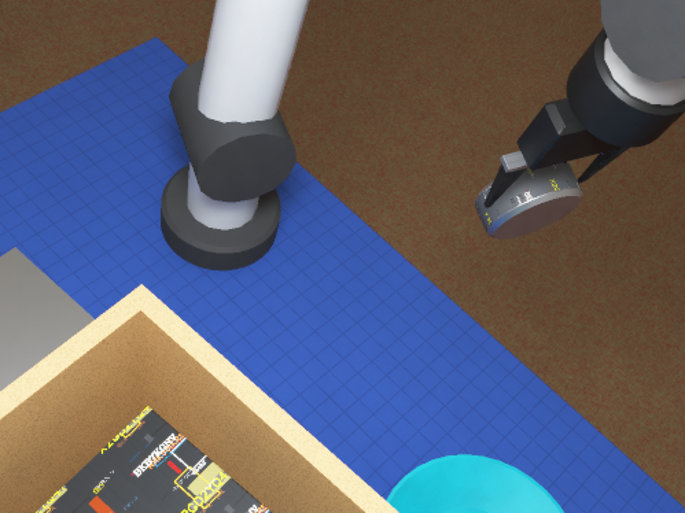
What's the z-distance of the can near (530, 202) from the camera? About 73.1cm
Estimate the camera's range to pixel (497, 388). About 80.6cm
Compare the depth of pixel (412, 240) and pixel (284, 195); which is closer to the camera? Pixel (284, 195)
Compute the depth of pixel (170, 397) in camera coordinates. About 58.1cm
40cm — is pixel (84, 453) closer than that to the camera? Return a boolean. False
